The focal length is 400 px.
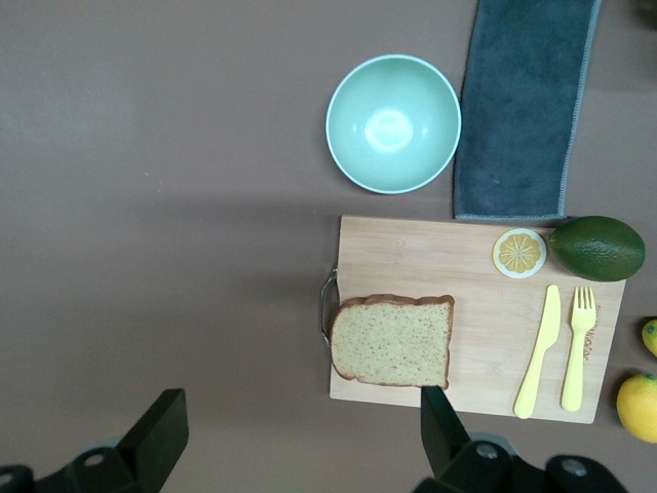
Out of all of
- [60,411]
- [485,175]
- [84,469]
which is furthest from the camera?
[60,411]

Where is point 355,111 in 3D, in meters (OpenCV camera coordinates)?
(0.026, -0.145, 0.422)

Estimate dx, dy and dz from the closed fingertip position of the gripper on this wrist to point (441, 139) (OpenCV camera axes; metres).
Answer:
(0.125, -0.171, 0.243)

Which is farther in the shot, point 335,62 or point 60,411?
point 60,411

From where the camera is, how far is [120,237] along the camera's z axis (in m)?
0.498

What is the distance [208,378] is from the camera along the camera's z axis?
0.531 m

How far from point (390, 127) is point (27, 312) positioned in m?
0.535

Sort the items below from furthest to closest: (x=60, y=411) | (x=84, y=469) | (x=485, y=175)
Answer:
(x=60, y=411), (x=485, y=175), (x=84, y=469)

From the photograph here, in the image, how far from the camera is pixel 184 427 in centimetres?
14.8

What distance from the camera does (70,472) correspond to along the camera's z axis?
3.87 inches

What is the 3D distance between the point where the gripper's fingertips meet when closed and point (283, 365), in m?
0.369

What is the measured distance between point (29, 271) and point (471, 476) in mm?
607

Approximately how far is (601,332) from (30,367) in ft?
2.450

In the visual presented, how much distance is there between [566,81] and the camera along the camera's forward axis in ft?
1.355

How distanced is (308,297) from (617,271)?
13.02 inches

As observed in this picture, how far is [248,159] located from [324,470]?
0.429 m

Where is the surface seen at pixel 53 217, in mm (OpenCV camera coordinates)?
(-352, -39, 500)

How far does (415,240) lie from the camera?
1.504 ft

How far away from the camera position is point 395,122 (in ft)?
1.409

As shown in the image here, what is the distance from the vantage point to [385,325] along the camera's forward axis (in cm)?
46.4

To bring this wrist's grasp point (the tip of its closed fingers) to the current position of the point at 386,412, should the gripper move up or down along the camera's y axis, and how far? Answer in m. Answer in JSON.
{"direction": "down", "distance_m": 0.155}

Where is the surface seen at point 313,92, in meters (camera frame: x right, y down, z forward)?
(-0.019, -0.172, 0.442)

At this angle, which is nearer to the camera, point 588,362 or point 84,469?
point 84,469

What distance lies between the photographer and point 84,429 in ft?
1.861

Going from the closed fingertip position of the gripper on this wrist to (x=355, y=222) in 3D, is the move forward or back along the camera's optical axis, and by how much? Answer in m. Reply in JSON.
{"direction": "forward", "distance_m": 0.295}

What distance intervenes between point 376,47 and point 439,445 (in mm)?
412

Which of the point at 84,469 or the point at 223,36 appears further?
the point at 223,36
